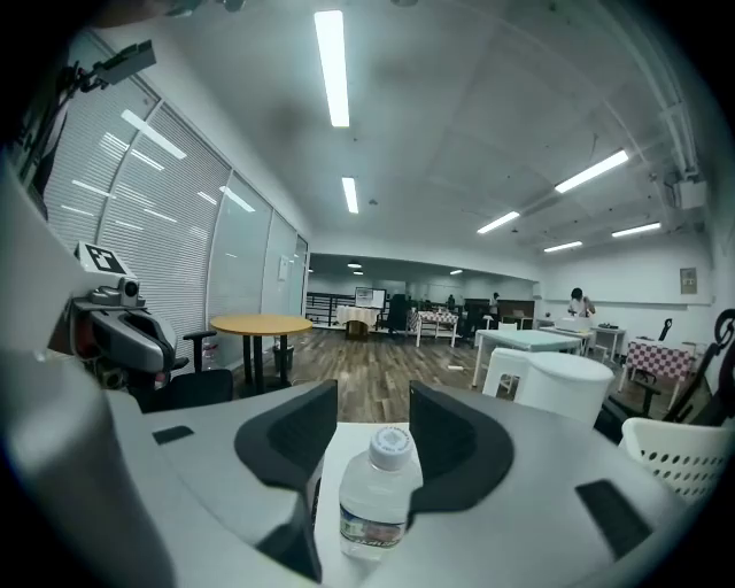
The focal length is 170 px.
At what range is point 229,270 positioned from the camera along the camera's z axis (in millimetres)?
1730

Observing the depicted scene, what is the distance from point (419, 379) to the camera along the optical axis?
220.7cm

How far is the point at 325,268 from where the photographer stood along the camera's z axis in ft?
17.596

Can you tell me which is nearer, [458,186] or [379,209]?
[458,186]

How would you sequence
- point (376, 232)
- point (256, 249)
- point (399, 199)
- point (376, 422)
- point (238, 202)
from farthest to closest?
point (376, 232) > point (399, 199) > point (256, 249) > point (238, 202) > point (376, 422)

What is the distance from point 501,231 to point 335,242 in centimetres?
503.9

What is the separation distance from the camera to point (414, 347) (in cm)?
371.9

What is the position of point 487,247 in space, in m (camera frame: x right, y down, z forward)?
(3.607, -1.494, 4.671)

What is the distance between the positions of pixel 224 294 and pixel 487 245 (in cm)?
628.0

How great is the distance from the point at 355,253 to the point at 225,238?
3.380 meters

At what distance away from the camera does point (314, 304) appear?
5217mm

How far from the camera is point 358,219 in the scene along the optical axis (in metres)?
4.638

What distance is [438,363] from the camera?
2815 mm

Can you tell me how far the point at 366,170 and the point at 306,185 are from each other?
1450mm

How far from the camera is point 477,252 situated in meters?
4.676

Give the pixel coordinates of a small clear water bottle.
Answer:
(373,501)

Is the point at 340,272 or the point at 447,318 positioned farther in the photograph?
the point at 340,272

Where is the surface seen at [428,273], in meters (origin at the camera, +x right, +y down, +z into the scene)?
(1.844, -0.693, 5.287)
